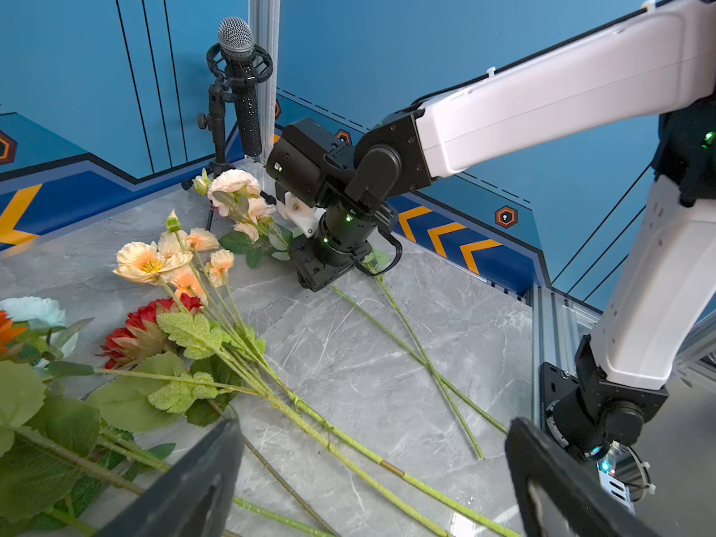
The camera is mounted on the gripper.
Operator: Q: how far are the fingertips from the stem at column 390, row 297?
Robot: 0.405 metres.
